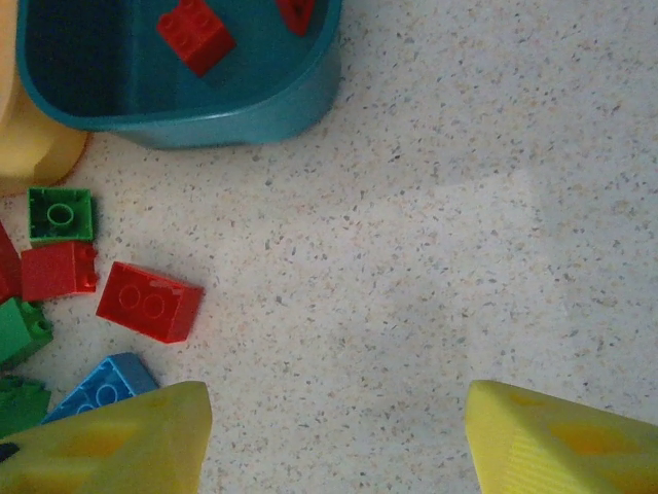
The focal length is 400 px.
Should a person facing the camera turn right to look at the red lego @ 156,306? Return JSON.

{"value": "yes"}

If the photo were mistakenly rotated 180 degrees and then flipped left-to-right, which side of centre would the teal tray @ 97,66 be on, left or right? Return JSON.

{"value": "left"}

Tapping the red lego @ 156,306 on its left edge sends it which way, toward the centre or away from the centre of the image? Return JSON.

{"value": "toward the centre"}

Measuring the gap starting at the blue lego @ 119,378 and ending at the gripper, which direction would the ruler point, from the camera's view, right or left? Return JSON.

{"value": "right"}

